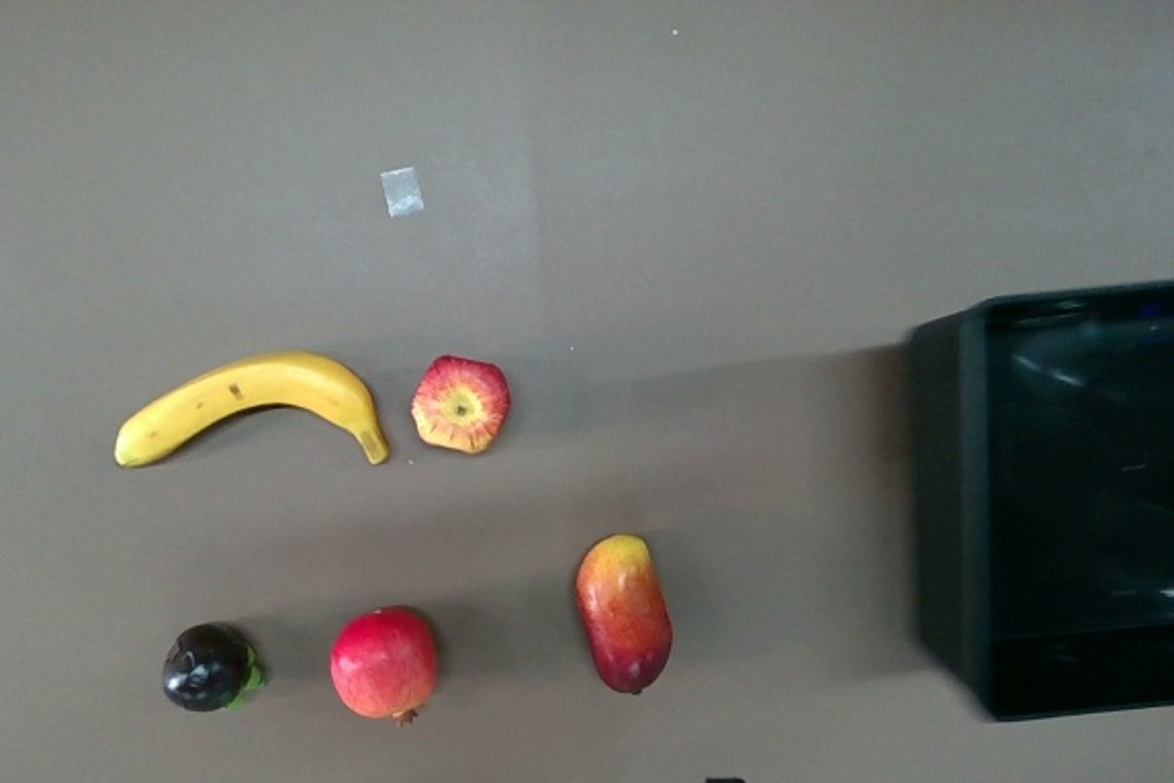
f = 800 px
(1) Looking at the pomegranate, how wide is it? No need to be exact.
Solution: 8 cm.
(2) need width of the apple at (461, 403)
No need to be exact.
Solution: 6 cm.
(3) Find a yellow banana and give the pixel.
Solution: (254, 399)
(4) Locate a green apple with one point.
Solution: I can't tell, because I don't see any green apple.
